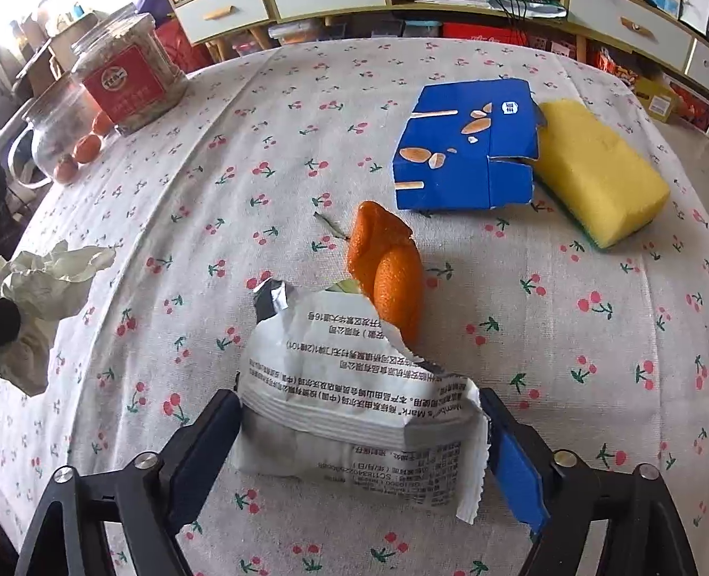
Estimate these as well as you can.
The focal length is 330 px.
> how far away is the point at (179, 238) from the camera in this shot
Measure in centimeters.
Estimated at 18.1 centimeters.
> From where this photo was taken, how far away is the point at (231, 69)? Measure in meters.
Its depth is about 0.296 meters.
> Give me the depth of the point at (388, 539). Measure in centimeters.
The point at (388, 539) sits about 9.2 centimeters away.
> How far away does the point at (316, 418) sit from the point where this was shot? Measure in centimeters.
Approximately 9.1 centimeters.
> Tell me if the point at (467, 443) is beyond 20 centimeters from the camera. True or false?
False.
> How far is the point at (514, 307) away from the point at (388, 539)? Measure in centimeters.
They're about 10.5 centimeters apart.
